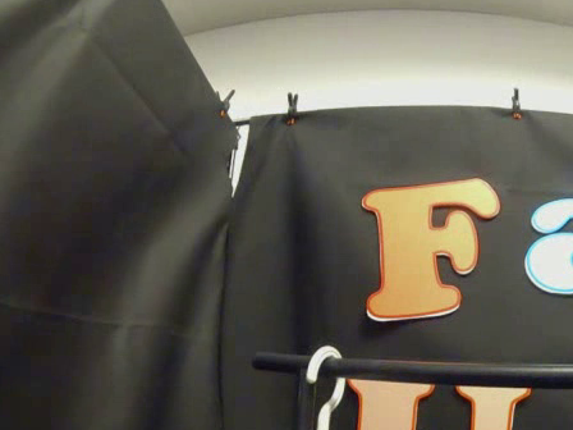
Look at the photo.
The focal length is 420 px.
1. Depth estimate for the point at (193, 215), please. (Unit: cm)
roughly 80.9 centimetres
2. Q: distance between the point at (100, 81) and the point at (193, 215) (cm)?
roughly 36.9 centimetres
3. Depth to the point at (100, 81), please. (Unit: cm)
roughly 54.6 centimetres
